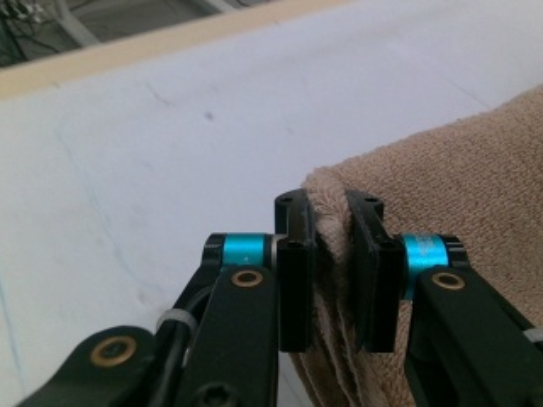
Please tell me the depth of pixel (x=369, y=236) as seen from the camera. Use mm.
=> 82 mm.
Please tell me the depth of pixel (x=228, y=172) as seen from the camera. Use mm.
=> 230 mm.
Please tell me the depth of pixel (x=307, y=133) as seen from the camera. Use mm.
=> 254 mm.
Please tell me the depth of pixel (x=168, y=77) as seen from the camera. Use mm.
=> 292 mm.
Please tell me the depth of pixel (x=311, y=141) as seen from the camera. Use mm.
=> 249 mm.
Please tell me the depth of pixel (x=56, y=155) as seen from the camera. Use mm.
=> 237 mm.
